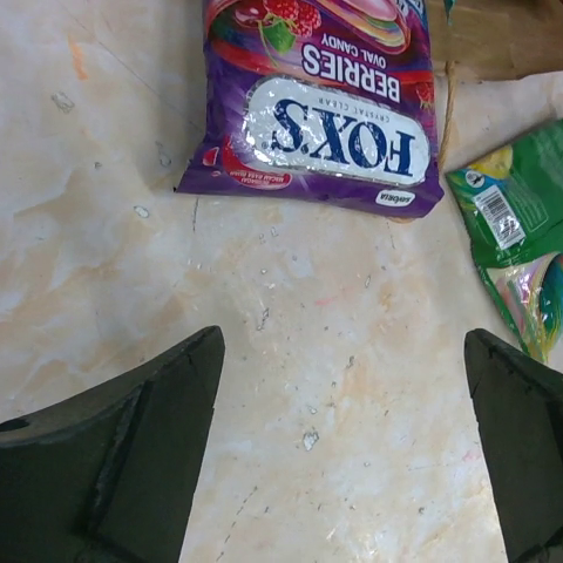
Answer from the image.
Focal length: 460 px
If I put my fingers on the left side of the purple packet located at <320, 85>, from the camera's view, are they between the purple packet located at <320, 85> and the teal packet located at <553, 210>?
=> no
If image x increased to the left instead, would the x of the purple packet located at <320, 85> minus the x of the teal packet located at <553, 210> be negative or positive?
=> positive
